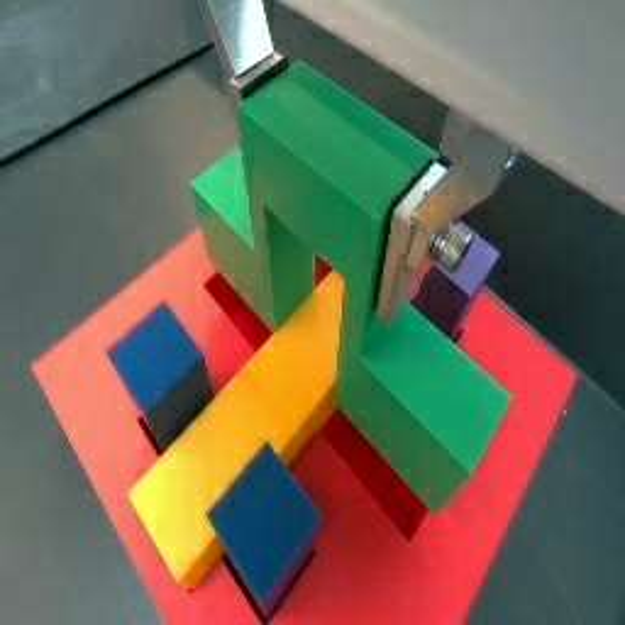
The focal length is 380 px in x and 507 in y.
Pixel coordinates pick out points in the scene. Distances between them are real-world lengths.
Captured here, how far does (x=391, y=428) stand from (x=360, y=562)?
5.8 centimetres

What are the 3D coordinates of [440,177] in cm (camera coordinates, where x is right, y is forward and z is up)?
(3.7, 10.5, 2.8)

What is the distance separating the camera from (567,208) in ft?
0.833

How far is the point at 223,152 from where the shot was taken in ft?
1.252

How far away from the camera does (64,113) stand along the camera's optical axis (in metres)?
0.382

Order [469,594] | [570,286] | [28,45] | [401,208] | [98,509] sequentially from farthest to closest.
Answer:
[28,45], [570,286], [98,509], [469,594], [401,208]

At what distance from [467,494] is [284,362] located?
108 mm

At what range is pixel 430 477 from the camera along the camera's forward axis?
6.07 inches

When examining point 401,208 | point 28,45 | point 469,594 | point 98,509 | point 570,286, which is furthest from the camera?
point 28,45

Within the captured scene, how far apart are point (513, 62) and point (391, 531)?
16.8 cm

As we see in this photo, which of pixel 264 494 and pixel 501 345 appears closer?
pixel 264 494

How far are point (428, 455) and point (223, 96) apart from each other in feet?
1.242

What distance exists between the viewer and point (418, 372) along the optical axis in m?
0.149

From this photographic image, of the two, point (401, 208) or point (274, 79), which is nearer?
point (401, 208)

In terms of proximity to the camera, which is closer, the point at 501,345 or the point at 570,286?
the point at 501,345

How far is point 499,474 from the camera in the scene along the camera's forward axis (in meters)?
0.202

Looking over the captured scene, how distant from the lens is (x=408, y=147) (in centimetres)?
11.9

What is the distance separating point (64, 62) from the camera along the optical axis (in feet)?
1.246

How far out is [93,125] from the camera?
0.391 m

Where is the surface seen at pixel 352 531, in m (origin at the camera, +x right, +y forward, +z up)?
(0.023, 0.186, -0.081)

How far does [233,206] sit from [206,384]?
0.066m

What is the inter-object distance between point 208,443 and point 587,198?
0.843ft

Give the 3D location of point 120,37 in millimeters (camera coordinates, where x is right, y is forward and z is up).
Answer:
(-198, 405, 221)
